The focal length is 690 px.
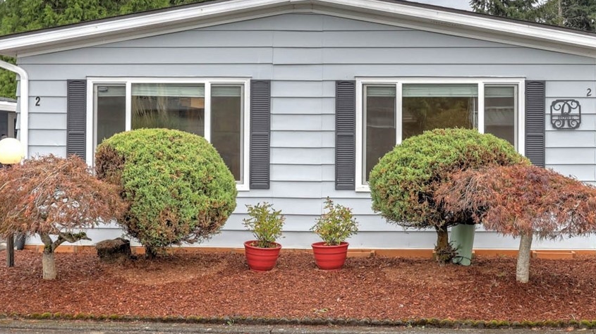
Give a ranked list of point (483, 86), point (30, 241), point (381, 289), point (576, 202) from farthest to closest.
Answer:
point (30, 241), point (483, 86), point (381, 289), point (576, 202)

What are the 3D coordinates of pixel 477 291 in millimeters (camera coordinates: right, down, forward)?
(1630, 1132, 6161)

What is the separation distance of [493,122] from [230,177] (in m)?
2.91

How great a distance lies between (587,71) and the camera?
23.9 ft

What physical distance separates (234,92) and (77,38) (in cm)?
184

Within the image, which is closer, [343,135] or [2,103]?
[343,135]

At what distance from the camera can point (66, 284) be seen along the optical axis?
706cm

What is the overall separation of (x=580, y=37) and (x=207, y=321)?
4732 millimetres

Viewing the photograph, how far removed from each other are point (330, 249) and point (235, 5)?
9.56ft

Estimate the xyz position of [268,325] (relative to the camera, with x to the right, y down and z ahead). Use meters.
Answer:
(-0.21, 1.28, 5.84)

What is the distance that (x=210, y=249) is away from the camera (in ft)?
27.1

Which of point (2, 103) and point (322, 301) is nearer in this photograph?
point (322, 301)

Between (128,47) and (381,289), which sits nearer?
(381,289)

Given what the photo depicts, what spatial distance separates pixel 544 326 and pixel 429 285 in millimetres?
1276

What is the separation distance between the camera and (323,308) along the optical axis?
238 inches

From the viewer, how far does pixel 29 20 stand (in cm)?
2027

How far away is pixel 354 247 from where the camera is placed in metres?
7.95

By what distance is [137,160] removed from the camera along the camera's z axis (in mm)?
6792

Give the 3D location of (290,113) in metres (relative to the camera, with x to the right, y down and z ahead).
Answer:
(-0.05, -0.61, 8.02)

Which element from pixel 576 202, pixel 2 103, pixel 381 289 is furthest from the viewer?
pixel 2 103

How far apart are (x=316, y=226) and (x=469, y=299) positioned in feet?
6.86

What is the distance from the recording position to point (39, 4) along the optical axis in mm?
20308

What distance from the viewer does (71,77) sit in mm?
8527
